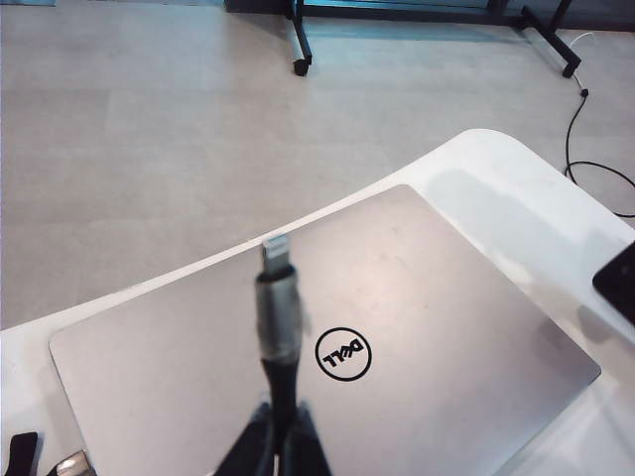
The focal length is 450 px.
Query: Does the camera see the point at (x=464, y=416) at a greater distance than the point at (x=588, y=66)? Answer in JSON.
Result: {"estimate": false}
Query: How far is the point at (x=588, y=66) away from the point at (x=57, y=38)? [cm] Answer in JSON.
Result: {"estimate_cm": 236.2}
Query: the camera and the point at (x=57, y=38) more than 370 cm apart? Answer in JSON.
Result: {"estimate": false}
